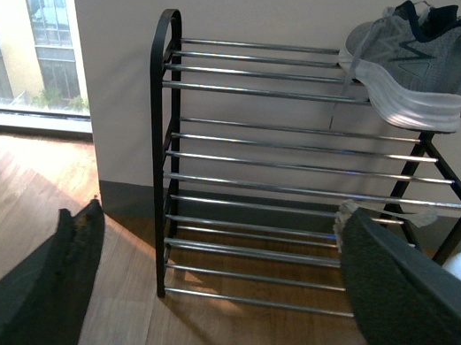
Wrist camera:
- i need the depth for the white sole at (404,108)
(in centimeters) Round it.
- Roughly 34 cm from the viewpoint.
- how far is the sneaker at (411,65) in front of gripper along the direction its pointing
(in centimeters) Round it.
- Still 25 cm.
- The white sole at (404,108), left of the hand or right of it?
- The white sole at (404,108)? right.
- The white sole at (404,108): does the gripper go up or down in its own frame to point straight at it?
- In the end effector's frame, pointing straight at the white sole at (404,108) requires the gripper to move down.
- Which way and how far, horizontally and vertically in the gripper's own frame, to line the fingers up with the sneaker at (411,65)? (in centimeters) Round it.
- To center the sneaker at (411,65) on the tool axis, the gripper moves 21 cm to the right and 4 cm down.
